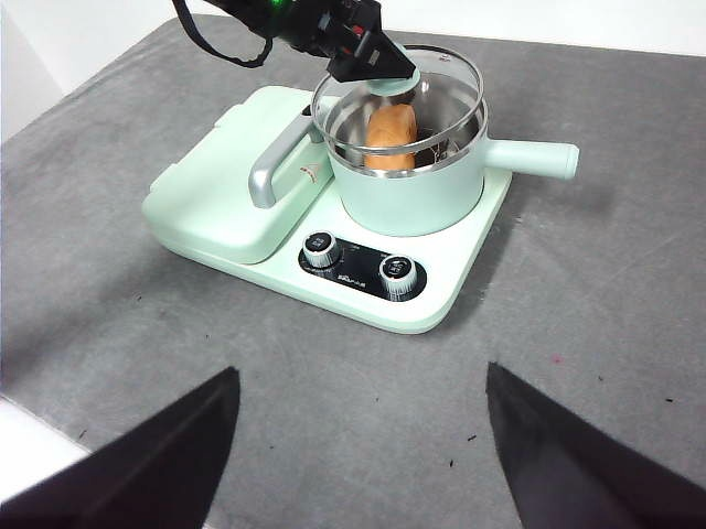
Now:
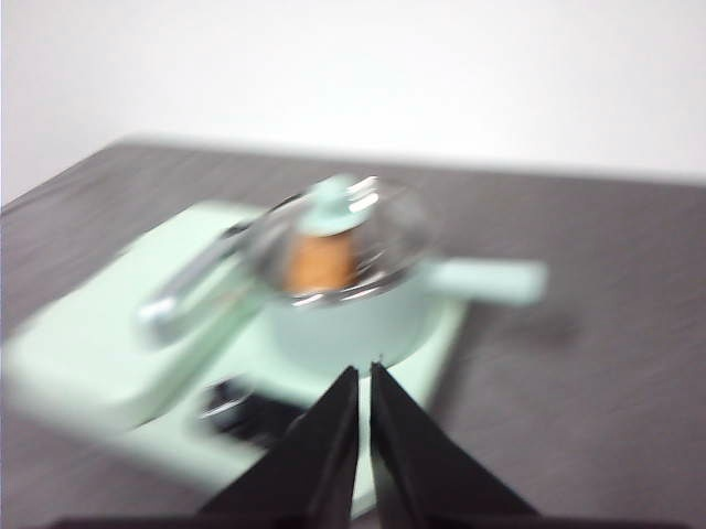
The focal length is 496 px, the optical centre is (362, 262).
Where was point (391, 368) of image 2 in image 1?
[447, 228]
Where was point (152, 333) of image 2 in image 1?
[259, 195]
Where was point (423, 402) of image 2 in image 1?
[472, 258]
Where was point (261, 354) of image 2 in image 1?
[341, 214]
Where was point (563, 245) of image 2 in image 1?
[612, 123]
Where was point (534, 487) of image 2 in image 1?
[556, 320]
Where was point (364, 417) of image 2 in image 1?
[425, 265]
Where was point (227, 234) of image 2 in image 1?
[310, 111]
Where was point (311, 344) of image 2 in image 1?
[385, 206]
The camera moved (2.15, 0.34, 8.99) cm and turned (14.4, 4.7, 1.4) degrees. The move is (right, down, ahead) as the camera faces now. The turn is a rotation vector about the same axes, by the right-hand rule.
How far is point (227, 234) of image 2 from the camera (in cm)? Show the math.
Same point in image 1: (310, 111)
Lens distortion: small
With the camera's turn undone = (310, 111) rotated by (-14.4, -4.7, -1.4) degrees = (269, 241)
Shift in x = 269 − 227 = 42 px
Pixels from centre = 269 − 362 = -93 px
Depth = (focal length × move right − pixels from centre × move ahead) / shift = (496 × 2.15 − (-93) × 8.99) / 42 = (1066.4 − (-836.07)) / 42 = 1902.47 / 42 = 45.3 cm
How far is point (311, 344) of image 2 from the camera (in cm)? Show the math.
Same point in image 1: (385, 206)
Lens distortion: small
With the camera's turn undone = (385, 206) rotated by (-14.4, -4.7, -1.4) degrees = (344, 331)
Shift in x = 344 − 311 = 33 px
Pixels from centre = 344 − 362 = -18 px
Depth = (focal length × move right − pixels from centre × move ahead) / shift = (496 × 2.15 − (-18) × 8.99) / 33 = (1066.4 − (-161.82)) / 33 = 1228.22 / 33 = 37.2 cm
